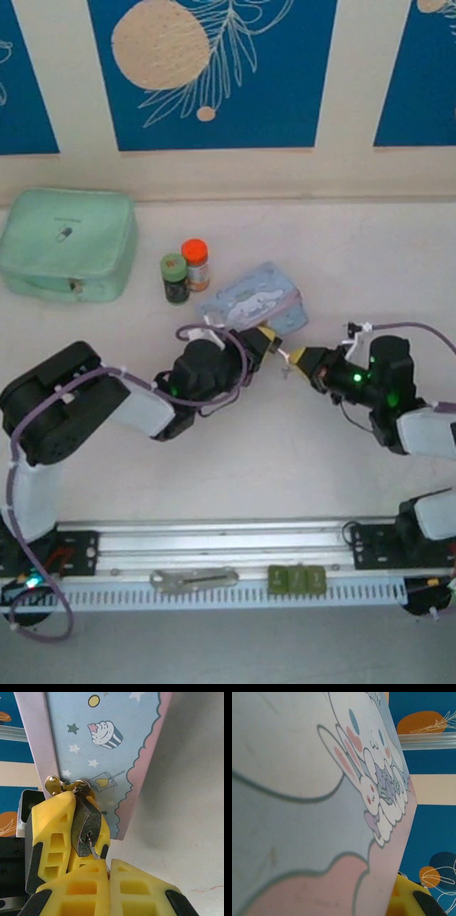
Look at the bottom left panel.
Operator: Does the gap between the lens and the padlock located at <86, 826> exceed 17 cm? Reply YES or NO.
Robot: NO
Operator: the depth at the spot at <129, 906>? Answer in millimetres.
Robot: 60 mm
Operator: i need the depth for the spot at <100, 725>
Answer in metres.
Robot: 0.103 m
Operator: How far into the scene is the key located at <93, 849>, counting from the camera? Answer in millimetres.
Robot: 119 mm
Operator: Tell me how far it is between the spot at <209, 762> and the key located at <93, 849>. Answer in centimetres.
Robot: 11.2 cm
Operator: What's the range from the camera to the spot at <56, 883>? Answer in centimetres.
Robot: 6.8 cm
